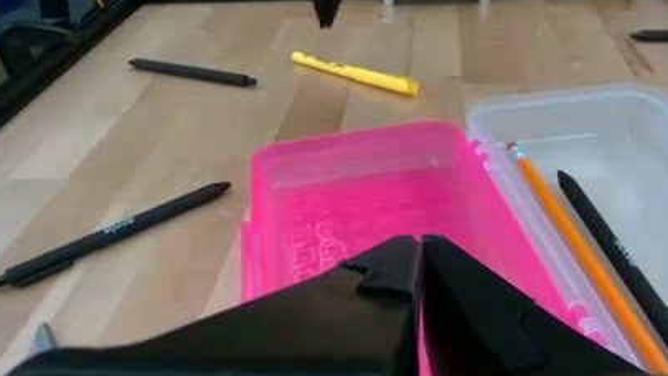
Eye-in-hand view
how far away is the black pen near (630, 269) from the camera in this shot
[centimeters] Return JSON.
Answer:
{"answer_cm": 26.7}
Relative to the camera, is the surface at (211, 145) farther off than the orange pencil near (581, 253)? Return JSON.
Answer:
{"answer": true}
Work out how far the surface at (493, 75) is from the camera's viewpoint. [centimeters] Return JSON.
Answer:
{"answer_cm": 45.0}
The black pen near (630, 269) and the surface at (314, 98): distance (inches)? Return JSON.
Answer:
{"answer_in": 10.7}
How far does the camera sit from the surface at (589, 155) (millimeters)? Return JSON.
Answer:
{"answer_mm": 345}
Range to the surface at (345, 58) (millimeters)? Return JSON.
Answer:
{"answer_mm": 496}
